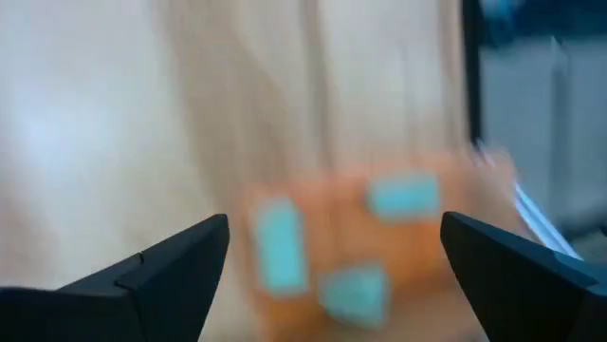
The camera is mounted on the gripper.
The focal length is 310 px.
Looking down the gripper's axis, the fingertips are behind the orange tray near column 326, row 205 by 114 mm.
